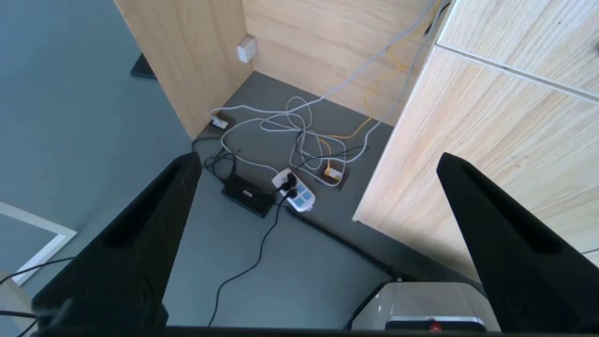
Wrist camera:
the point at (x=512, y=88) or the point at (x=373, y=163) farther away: the point at (x=373, y=163)
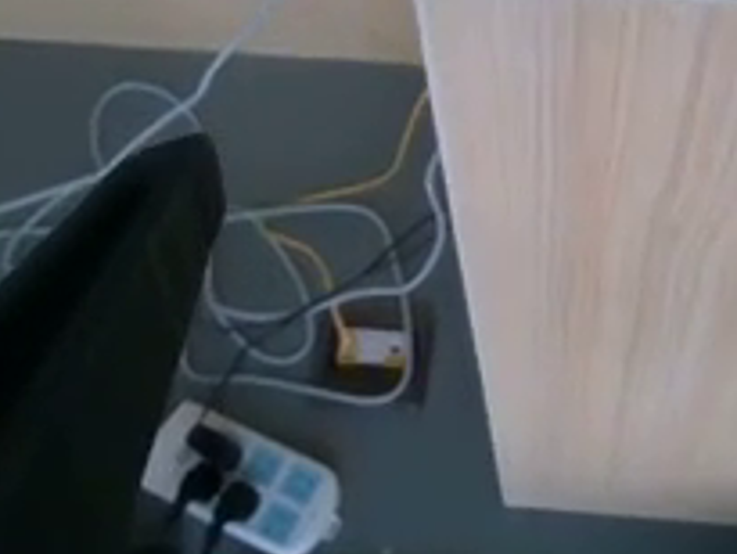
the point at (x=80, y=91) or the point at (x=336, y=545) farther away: the point at (x=80, y=91)
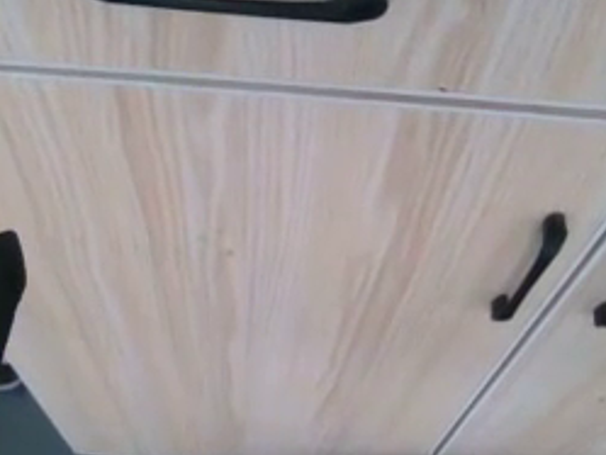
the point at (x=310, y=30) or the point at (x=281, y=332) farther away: the point at (x=281, y=332)
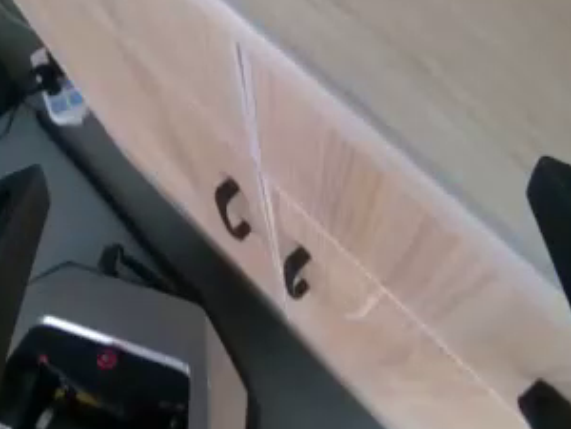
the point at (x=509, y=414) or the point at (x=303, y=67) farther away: the point at (x=509, y=414)
